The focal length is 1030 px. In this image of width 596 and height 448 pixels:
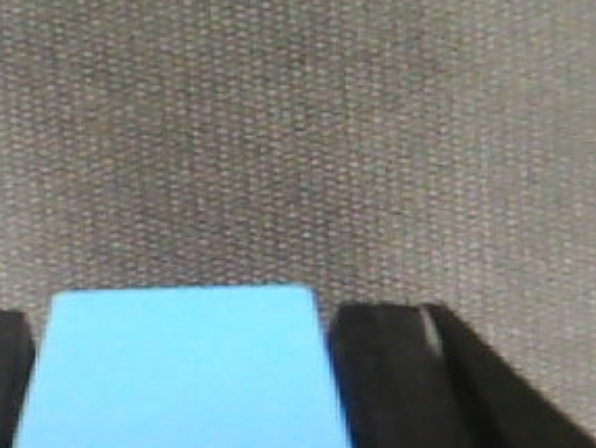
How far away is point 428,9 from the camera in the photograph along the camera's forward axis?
0.19 metres

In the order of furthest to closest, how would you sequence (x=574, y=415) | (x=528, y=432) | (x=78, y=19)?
(x=574, y=415) → (x=78, y=19) → (x=528, y=432)

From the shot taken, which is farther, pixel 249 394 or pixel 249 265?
pixel 249 265

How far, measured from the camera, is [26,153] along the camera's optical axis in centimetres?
18.7

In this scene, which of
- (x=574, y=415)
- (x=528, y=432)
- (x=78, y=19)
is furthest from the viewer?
(x=574, y=415)

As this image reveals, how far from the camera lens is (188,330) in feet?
0.34

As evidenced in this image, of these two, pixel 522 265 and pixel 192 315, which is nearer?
pixel 192 315

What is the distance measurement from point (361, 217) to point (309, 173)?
13 mm

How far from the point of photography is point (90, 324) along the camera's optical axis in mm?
102

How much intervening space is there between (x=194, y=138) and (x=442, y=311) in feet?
0.29

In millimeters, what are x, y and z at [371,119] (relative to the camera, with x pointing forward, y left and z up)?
(190, -13, 19)

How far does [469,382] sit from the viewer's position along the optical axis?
0.10 m

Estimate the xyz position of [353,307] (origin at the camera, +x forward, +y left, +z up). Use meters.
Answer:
(0.115, -0.006, -0.009)

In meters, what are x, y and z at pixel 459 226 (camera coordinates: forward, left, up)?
(0.196, -0.029, 0.000)

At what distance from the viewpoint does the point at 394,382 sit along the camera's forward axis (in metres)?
0.10

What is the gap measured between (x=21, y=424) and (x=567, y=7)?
134 millimetres

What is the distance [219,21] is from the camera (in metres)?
0.18

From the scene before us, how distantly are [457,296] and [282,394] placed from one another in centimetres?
10.9

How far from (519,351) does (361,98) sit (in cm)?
5.5

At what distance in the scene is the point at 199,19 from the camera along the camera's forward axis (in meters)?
0.18

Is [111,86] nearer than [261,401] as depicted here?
No

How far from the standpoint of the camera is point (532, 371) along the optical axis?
20.2cm
